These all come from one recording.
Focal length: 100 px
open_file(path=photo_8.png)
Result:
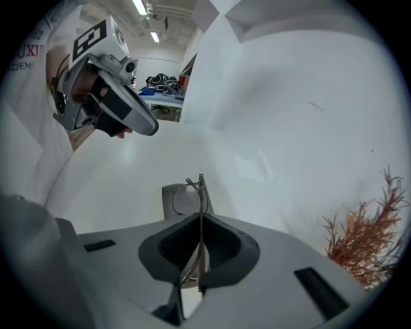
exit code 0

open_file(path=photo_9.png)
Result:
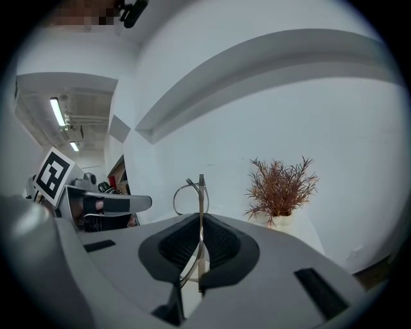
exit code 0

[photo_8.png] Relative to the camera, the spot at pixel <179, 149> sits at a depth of twelve inches.
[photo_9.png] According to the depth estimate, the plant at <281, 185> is eleven inches from the camera.
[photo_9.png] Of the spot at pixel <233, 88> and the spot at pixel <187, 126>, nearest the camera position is the spot at pixel <233, 88>.
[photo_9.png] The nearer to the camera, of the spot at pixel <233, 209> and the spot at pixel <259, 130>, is the spot at pixel <259, 130>.
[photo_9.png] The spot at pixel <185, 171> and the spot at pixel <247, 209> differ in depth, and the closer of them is the spot at pixel <247, 209>.
